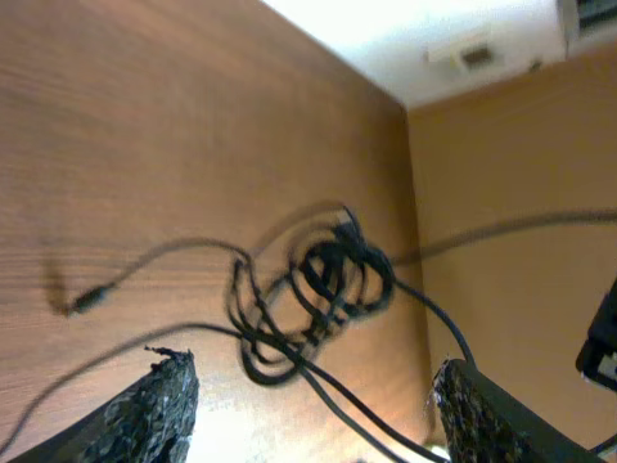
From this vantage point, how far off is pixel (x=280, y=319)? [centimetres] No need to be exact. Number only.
57
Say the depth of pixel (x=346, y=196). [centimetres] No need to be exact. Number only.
76
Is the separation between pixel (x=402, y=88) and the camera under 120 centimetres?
yep
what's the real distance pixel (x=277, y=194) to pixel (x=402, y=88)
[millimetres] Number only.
523
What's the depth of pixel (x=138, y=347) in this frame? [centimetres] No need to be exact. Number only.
40
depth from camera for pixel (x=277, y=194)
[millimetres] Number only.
602
